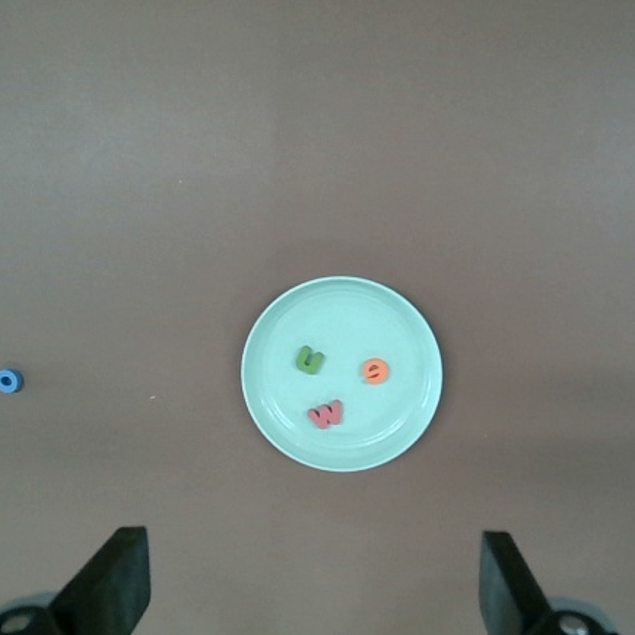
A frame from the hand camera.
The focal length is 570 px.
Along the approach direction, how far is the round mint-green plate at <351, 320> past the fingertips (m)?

0.406 meters

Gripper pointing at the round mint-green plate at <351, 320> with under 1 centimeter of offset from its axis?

No

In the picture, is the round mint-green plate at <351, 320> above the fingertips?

Yes

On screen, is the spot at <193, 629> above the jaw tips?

No

